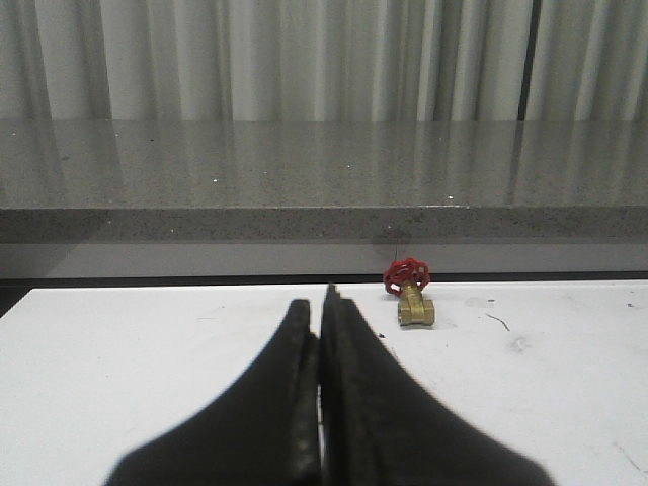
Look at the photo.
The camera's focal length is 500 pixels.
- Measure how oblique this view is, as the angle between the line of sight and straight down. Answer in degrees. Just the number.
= 68
